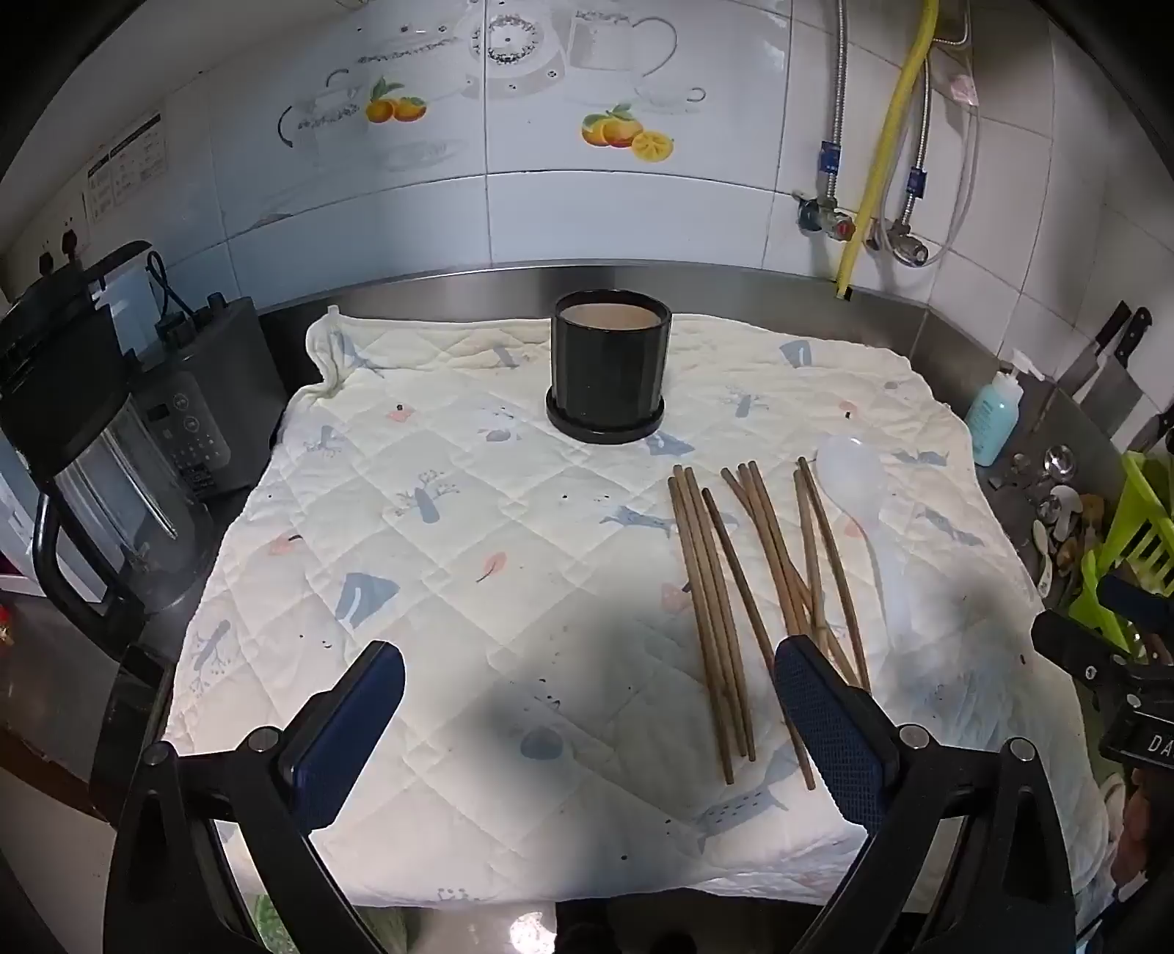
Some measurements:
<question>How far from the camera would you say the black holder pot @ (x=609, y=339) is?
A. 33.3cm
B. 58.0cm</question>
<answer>A</answer>
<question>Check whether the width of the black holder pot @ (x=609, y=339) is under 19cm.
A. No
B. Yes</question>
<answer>B</answer>
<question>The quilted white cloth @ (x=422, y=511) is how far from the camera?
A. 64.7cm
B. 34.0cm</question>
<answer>B</answer>
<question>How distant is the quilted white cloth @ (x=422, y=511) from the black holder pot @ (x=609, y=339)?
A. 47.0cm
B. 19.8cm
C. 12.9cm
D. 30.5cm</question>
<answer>B</answer>
